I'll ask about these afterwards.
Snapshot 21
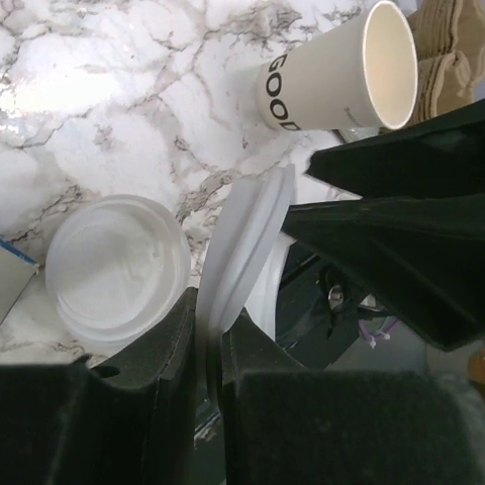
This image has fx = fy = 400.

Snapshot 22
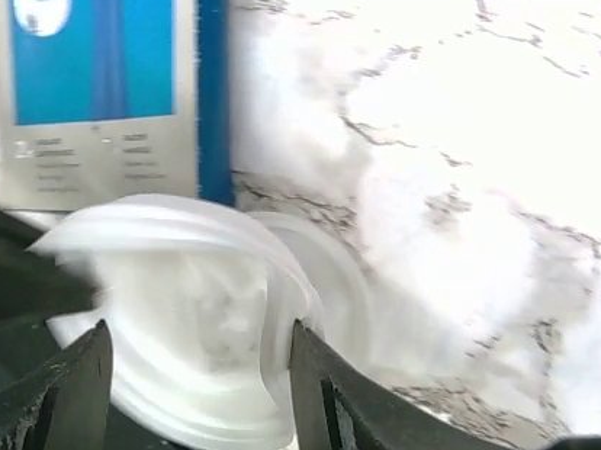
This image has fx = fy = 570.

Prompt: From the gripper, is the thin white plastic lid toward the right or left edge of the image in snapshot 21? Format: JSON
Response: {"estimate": "left"}

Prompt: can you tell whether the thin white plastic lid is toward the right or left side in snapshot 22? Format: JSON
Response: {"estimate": "left"}

